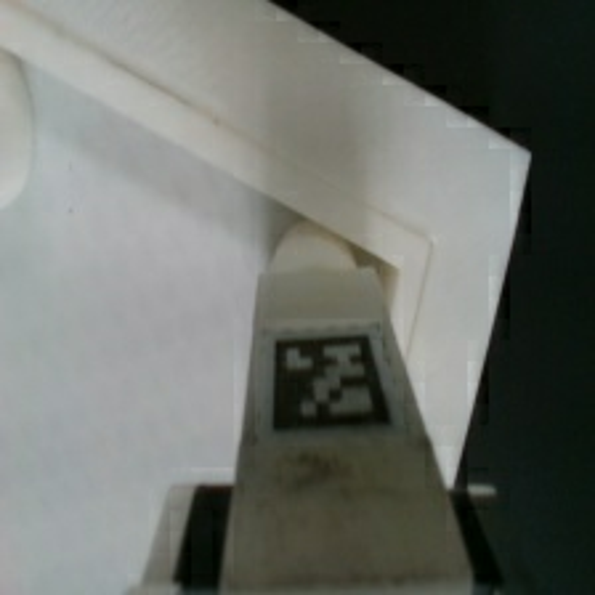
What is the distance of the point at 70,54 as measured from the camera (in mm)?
110

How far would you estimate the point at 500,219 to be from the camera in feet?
0.370

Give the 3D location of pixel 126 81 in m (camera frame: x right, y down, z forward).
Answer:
(-0.046, -0.031, 0.111)

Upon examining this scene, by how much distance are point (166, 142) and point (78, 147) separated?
0.029m

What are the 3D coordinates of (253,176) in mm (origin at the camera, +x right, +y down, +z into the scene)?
(-13, -18, 113)

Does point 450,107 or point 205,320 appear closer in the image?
point 450,107

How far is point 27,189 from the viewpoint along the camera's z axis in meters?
0.142

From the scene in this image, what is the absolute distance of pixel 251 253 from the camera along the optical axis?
0.142 metres

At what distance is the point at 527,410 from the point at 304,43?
0.108m

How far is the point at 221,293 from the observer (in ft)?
0.474

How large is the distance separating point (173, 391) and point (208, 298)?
24mm

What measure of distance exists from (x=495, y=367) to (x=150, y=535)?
0.131m

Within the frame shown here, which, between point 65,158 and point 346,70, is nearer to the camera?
point 346,70

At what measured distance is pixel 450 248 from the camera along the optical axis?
114 millimetres

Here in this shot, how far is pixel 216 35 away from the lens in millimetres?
108

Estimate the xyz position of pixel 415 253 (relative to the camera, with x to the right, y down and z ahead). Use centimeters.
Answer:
(3.1, -0.6, 11.4)

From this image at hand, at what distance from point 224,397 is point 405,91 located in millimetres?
85

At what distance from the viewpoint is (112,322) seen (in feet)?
0.484

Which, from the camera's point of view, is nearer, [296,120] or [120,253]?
[296,120]

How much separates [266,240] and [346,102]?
1.71 inches

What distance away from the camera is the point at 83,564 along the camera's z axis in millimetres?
162
